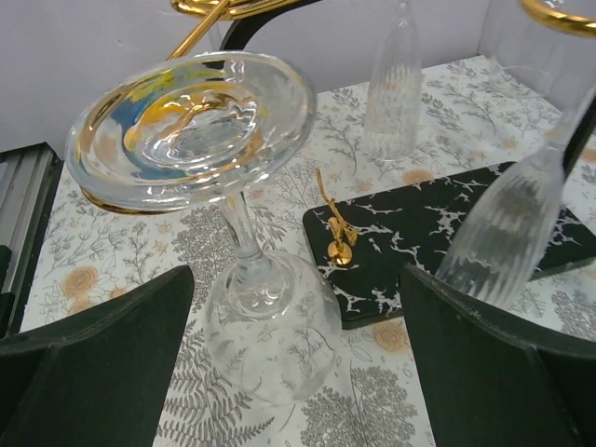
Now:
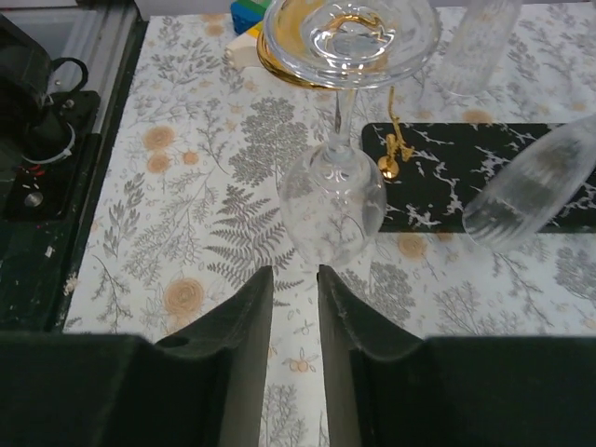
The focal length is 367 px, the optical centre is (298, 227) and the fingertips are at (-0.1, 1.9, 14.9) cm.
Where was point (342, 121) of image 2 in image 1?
[236, 232]
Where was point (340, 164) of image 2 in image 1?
[262, 281]
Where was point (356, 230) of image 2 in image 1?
[316, 344]
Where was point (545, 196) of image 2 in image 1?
[517, 242]
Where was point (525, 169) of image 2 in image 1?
[488, 218]
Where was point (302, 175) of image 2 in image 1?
[222, 311]
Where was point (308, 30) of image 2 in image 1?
[143, 144]
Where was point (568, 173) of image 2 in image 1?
[537, 213]
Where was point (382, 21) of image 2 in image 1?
[234, 98]
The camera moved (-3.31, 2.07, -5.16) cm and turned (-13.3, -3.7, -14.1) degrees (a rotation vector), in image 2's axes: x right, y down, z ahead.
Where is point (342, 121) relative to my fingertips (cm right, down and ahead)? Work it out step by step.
Match in image 1: (236, 232)
Lens distortion: small
With the camera's turn undone = (236, 232) rotated by (13.3, 3.7, 14.1) degrees = (270, 134)
Parallax in x = 270 − 342 = -72 px
Pixels from centre = 270 − 298 = -28 px
Depth = (focal length × move right − pixels from centre × move ahead) ÷ parallax = (367 × (-3.31) − (-28) × (-5.16)) ÷ (-72) = (-1214.77 − 144.48) ÷ (-72) = -1359.25 ÷ (-72) = 18.9 cm
Right of the camera = (x − centre x) × depth ÷ focal length = (342 − 298) × 18.9 ÷ 367 = 2.3 cm
Down from the camera = (y − centre y) × depth ÷ focal length = (121 − 227) × 18.9 ÷ 367 = -5.5 cm
From the fingertips = (right, down, depth) − fingertips = (2.3, -5.5, 18.9) − (-0.1, 1.9, 14.9) = (2.4, -7.4, 4.0) cm
If I closed now, would that point be between the fingertips? no
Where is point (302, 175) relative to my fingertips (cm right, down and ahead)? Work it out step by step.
Match in image 1: (222, 311)
Lens distortion: small
With the camera's turn undone = (222, 311) rotated by (13.3, 3.7, 14.1) degrees = (240, 207)
Parallax in x = 240 − 302 = -62 px
Pixels from centre = 240 − 298 = -58 px
Depth = (focal length × move right − pixels from centre × move ahead) ÷ parallax = (367 × (-3.31) − (-58) × (-5.16)) ÷ (-62) = (-1214.77 − 299.28) ÷ (-62) = -1514.05 ÷ (-62) = 24.4 cm
Right of the camera = (x − centre x) × depth ÷ focal length = (302 − 298) × 24.4 ÷ 367 = 0.3 cm
Down from the camera = (y − centre y) × depth ÷ focal length = (175 − 227) × 24.4 ÷ 367 = -3.5 cm
From the fingertips = (right, down, depth) − fingertips = (0.3, -3.5, 24.4) − (-0.1, 1.9, 14.9) = (0.4, -5.4, 9.5) cm
If I closed now, would that point be between the fingertips? no
